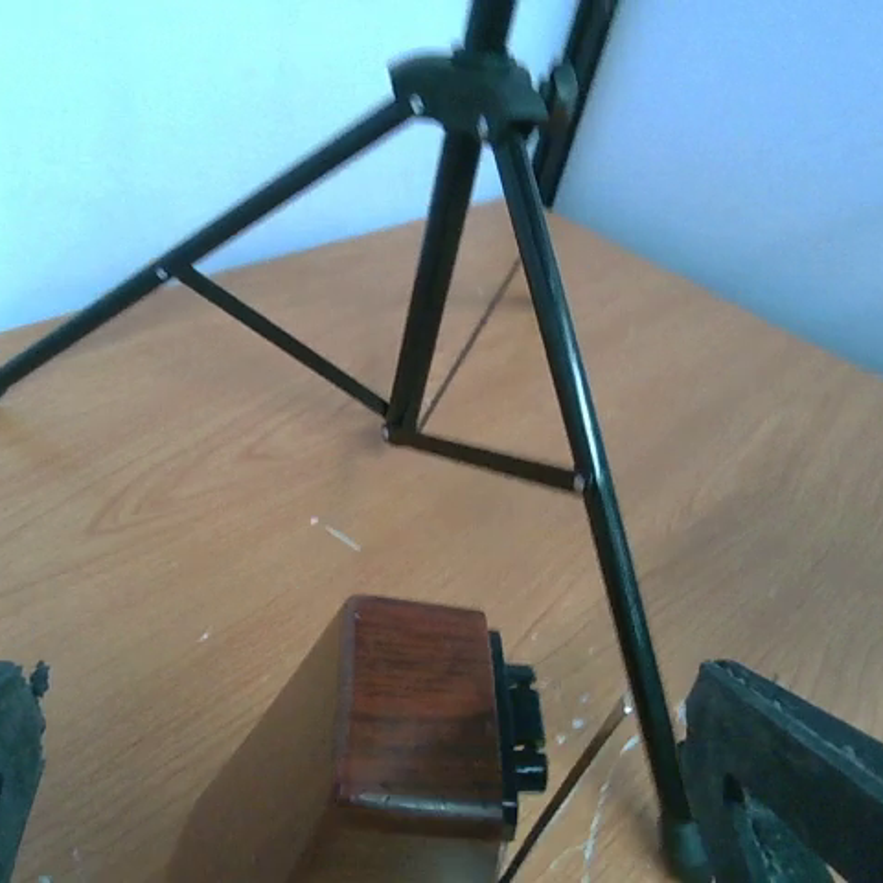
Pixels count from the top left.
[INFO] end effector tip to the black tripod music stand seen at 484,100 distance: 10.1 inches
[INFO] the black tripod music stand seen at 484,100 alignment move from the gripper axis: 1.9 inches right; 3.0 inches up
